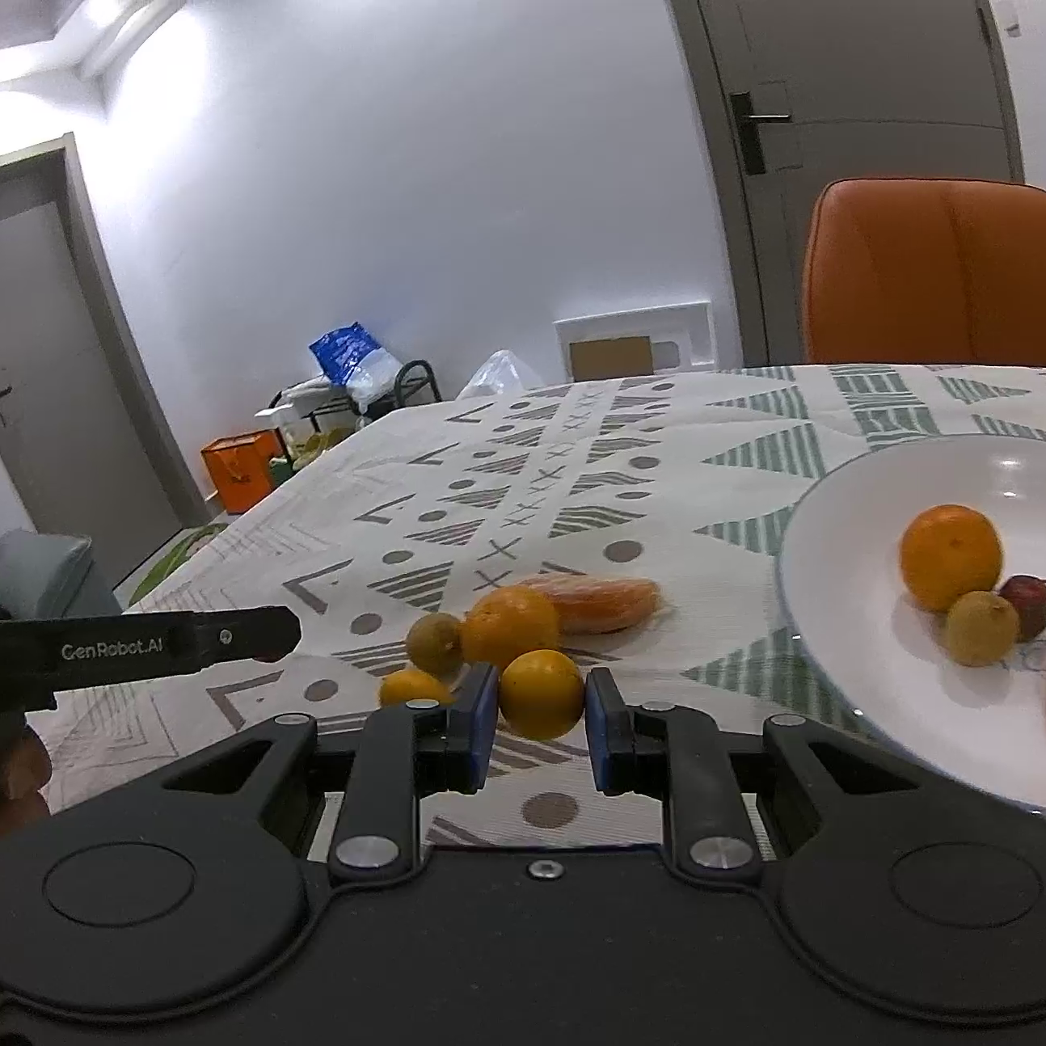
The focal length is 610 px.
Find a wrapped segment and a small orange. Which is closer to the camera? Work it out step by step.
Wrapped segment: pixel (594, 603), depth ~ 24.5 cm
Small orange: pixel (541, 693), depth ~ 12.3 cm
Comparison: 12.3 < 24.5
Closer to the camera: small orange
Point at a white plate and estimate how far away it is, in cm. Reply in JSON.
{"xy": [837, 518], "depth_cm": 22.8}
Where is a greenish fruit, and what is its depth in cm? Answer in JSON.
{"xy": [434, 643], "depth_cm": 24.6}
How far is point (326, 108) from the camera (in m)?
1.528
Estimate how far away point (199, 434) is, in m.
2.520
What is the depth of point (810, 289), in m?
0.576
